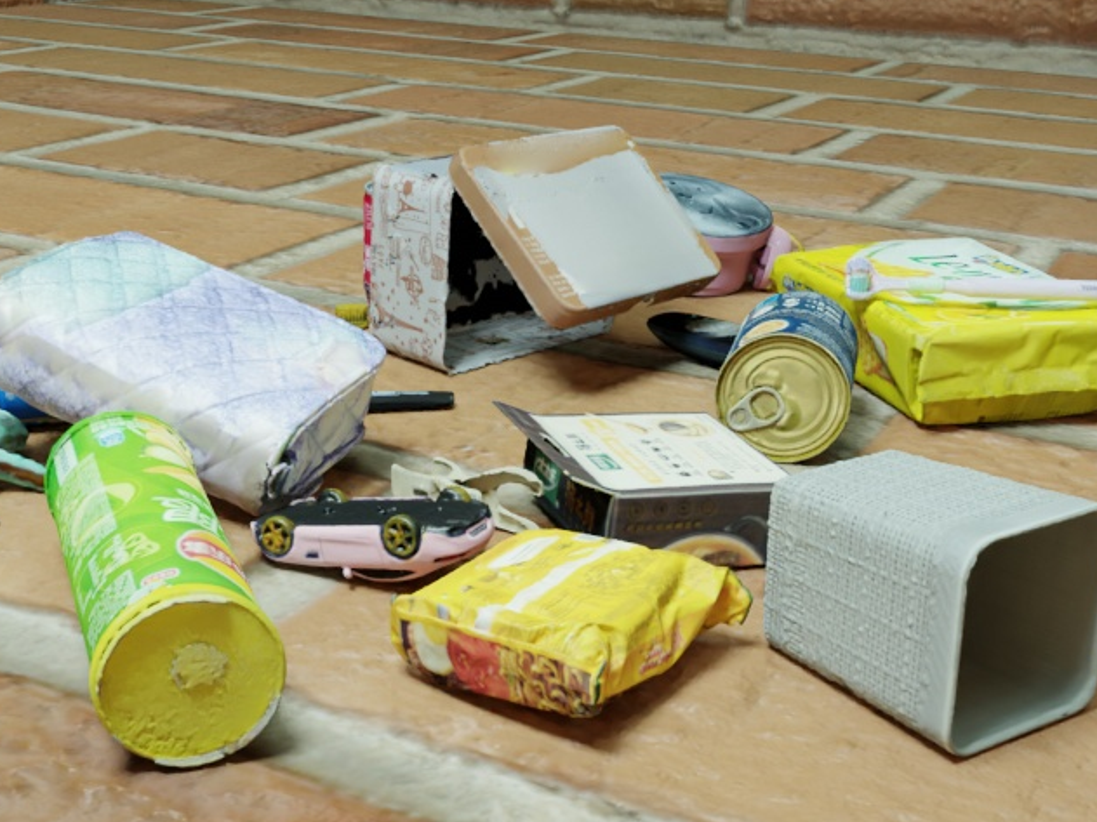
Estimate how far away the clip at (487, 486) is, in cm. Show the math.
Opposite edges: (388, 490), (542, 511)
True size across the line of sight ~ 7.9 cm
Size in pixels = sqrt((542 - 388)**2 + (511 - 490)**2) = 155 px
Focal length ~ 1600 px
Depth = focal length * true size / size in pixels = 1600 * 7.9 / 155 = 81.5 cm
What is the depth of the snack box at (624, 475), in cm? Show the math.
Opposite edges: (495, 407), (786, 475)
True size across the line of sight ~ 14.9 cm
Size in pixels = sqrt((786 - 495)**2 + (475 - 407)**2) = 299 px
Depth = focal length * true size / size in pixels = 1600 * 14.9 / 299 = 79.7 cm
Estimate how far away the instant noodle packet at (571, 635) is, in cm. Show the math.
Opposite edges: (392, 635), (751, 599)
True size across the line of sight ~ 15.1 cm
Size in pixels = sqrt((751 - 392)**2 + (635 - 599)**2) = 361 px
Depth = focal length * true size / size in pixels = 1600 * 15.1 / 361 = 66.9 cm
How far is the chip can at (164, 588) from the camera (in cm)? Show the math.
Opposite edges: (70, 427), (227, 757)
True size across the line of sight ~ 15.4 cm
Size in pixels = sqrt((227 - 70)**2 + (757 - 427)**2) = 365 px
Depth = focal length * true size / size in pixels = 1600 * 15.4 / 365 = 67.5 cm
